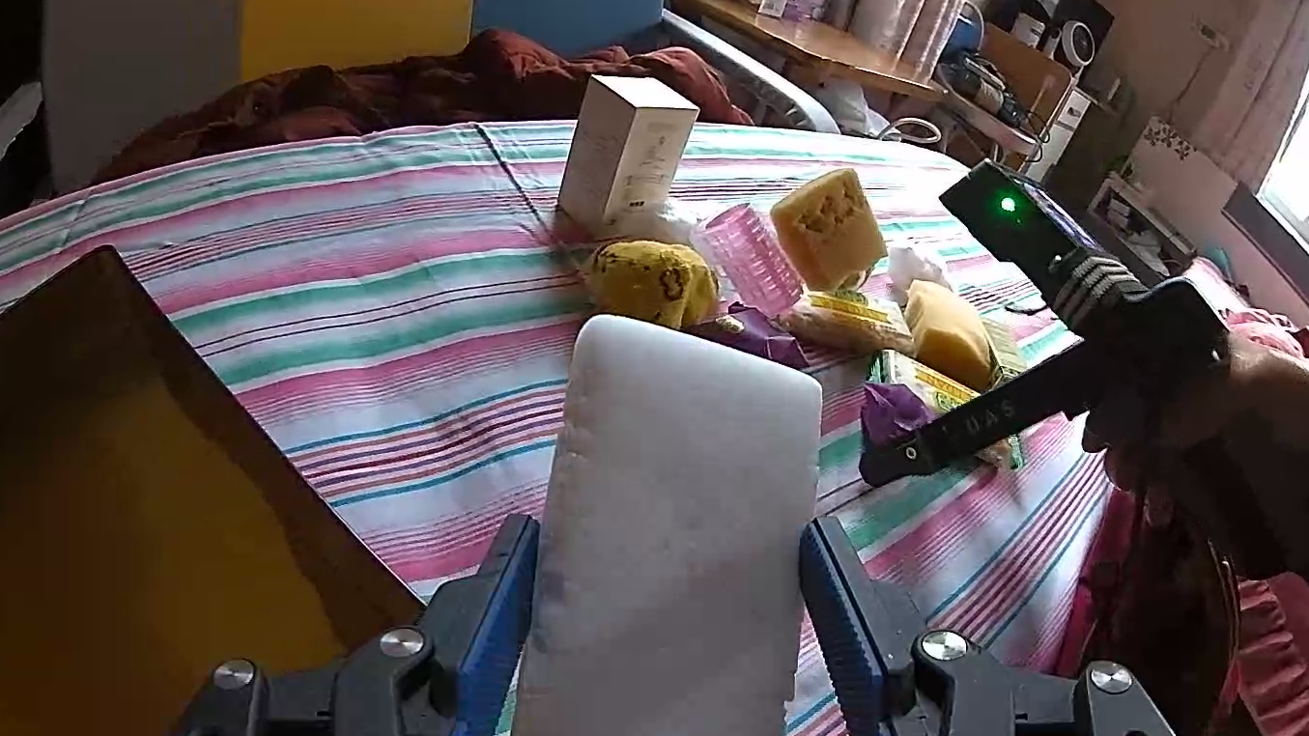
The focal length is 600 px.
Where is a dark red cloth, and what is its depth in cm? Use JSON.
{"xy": [503, 76], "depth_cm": 68.1}
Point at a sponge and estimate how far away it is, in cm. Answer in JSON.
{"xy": [949, 329], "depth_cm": 36.2}
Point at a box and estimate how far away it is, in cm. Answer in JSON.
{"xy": [632, 125], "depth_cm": 32.2}
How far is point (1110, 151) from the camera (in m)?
1.960
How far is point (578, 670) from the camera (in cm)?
9.7
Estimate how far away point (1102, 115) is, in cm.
191.9
